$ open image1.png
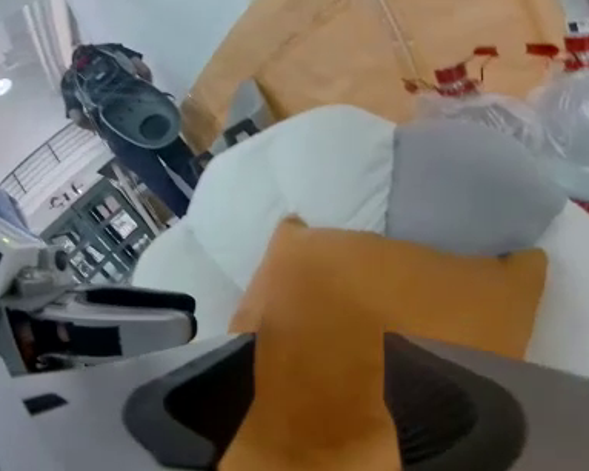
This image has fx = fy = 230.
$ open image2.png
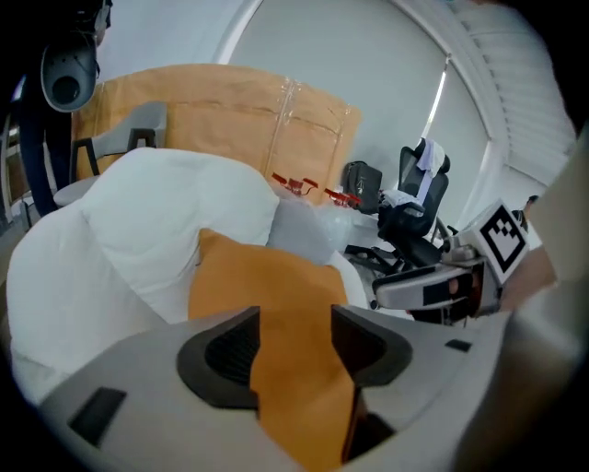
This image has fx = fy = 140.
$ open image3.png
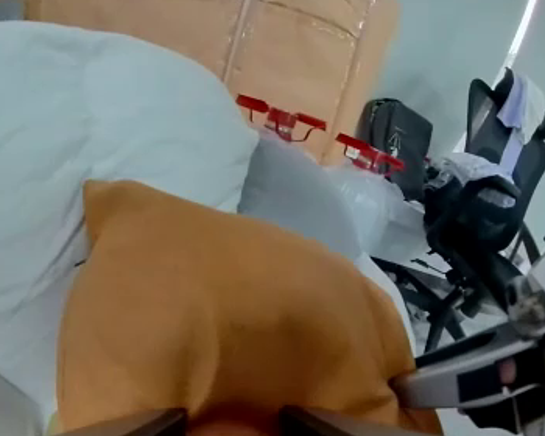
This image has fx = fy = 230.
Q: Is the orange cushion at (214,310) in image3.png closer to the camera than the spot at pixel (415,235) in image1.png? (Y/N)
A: Y.
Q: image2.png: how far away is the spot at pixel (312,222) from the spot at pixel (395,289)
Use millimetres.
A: Roughly 335mm.
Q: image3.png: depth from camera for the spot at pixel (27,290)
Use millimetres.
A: Roughly 116mm.
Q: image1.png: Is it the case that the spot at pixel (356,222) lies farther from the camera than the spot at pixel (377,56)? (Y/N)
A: N.
